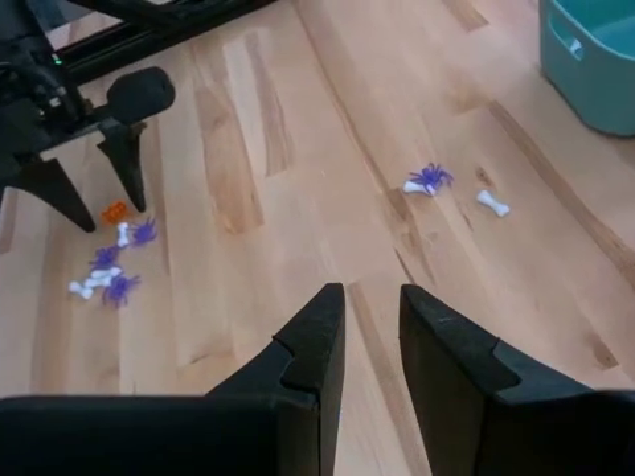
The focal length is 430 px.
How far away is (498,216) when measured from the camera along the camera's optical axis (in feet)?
0.980

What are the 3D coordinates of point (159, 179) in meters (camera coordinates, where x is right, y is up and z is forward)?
(-0.152, 0.057, 0.423)

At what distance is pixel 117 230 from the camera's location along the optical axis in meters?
0.401

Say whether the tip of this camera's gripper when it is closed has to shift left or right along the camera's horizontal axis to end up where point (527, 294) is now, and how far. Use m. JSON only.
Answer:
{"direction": "right", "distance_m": 0.116}

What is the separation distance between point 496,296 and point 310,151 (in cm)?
20.3

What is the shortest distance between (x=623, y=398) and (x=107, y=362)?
1.162ft

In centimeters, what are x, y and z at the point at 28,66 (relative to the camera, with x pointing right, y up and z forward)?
(-20.9, 12.4, 32.0)

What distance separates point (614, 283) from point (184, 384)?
28.7 centimetres

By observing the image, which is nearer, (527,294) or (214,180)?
(527,294)

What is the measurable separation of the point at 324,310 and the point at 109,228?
0.374 meters

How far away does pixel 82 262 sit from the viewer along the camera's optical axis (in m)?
0.392

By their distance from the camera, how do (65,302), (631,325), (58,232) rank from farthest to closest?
(58,232)
(65,302)
(631,325)

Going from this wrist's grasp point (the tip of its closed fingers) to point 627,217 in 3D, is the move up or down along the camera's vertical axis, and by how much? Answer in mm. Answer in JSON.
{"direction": "up", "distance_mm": 31}

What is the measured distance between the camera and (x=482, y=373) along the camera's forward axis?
6.3cm

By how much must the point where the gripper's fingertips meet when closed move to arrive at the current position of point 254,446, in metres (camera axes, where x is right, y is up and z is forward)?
(-0.021, 0.001, -0.074)

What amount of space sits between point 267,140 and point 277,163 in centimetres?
3.3

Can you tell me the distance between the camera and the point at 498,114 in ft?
1.135

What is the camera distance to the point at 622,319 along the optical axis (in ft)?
0.791

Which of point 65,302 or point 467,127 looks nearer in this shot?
point 467,127

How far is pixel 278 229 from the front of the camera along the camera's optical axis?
1.146ft

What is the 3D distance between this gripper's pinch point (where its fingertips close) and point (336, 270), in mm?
206

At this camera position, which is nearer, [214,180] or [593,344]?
[593,344]

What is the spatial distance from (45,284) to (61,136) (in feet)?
0.435

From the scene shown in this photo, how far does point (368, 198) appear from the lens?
1.115 ft

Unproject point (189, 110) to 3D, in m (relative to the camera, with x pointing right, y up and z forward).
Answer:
(-0.137, 0.138, 0.469)

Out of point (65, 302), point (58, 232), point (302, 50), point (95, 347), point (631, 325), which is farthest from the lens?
point (302, 50)

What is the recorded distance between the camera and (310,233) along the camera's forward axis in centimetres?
33.8
